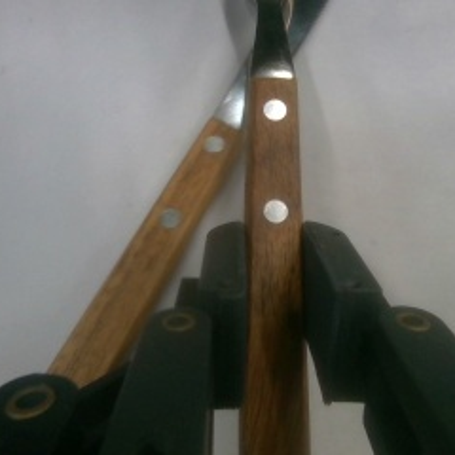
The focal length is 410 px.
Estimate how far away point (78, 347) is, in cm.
10.8
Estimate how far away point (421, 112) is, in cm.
14.4
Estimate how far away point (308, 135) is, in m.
0.14
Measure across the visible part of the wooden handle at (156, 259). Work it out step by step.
Real size ≈ 1.5 cm
Endpoints: (129, 242), (172, 270)
Size in pixels = √((172 - 129)² + (270 - 242)²) = 51 px
